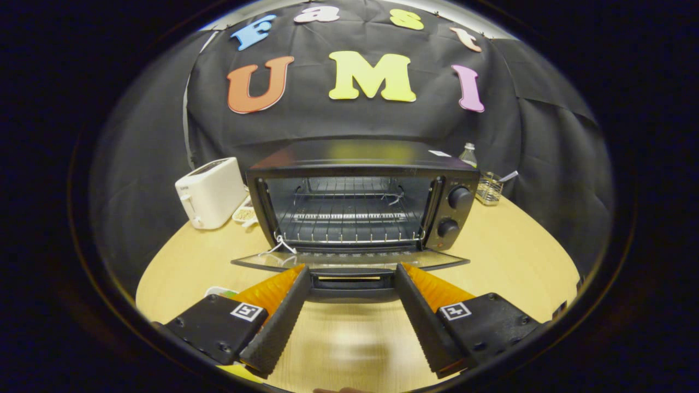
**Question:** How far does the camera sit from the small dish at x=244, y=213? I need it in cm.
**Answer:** 43.5 centimeters.

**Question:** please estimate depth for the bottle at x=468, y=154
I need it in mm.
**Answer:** 392 millimeters.

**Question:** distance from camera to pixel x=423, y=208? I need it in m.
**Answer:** 0.270 meters.

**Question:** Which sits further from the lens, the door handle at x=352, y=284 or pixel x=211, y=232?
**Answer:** Pixel x=211, y=232.

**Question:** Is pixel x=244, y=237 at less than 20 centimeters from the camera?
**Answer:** No.

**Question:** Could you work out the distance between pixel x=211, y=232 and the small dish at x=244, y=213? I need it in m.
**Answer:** 0.123 meters.

